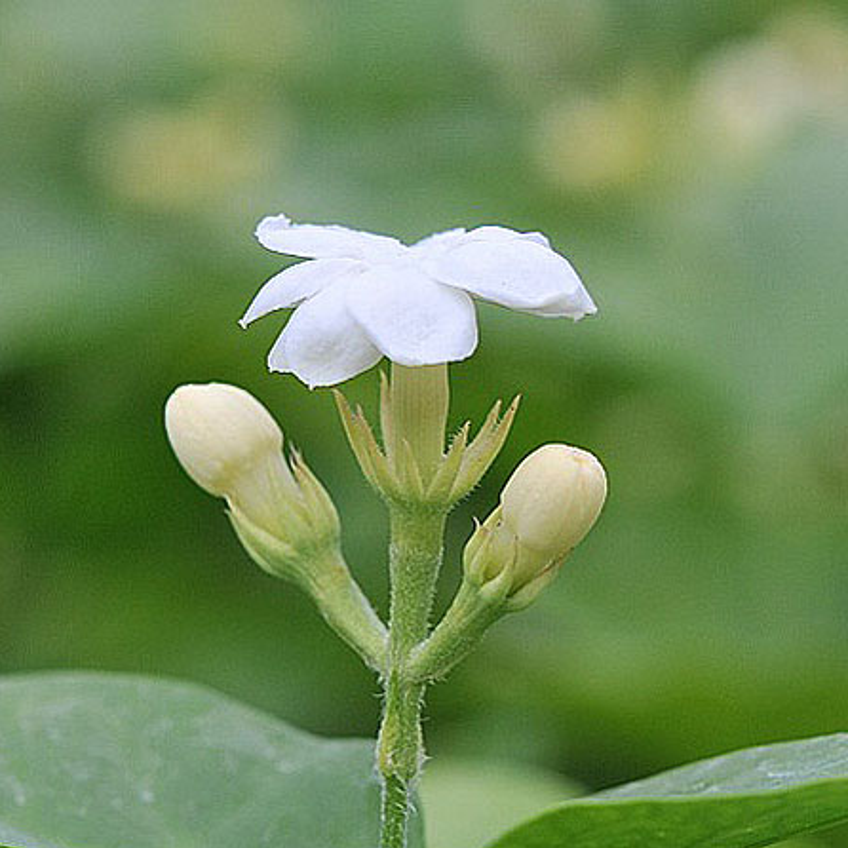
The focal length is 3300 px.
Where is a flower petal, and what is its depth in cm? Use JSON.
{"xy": [512, 272], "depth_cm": 22.5}
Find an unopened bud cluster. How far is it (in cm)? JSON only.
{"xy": [251, 474], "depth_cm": 24.7}
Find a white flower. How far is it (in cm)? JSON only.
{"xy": [400, 295], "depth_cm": 22.4}
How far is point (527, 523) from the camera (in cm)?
23.4
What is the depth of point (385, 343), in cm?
22.1
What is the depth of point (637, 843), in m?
0.218
